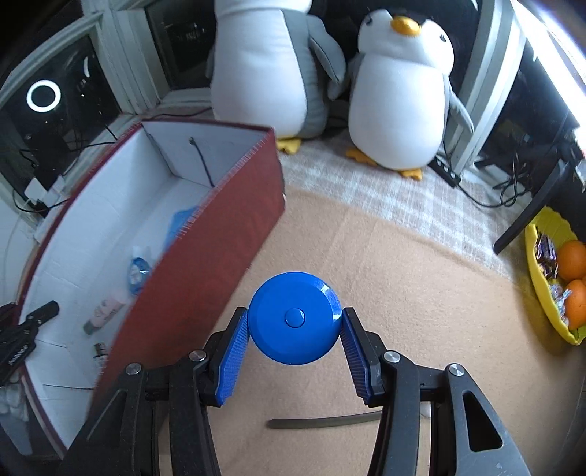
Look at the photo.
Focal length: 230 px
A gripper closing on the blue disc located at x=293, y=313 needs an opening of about 5 cm.
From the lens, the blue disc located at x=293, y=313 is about 11 cm away.
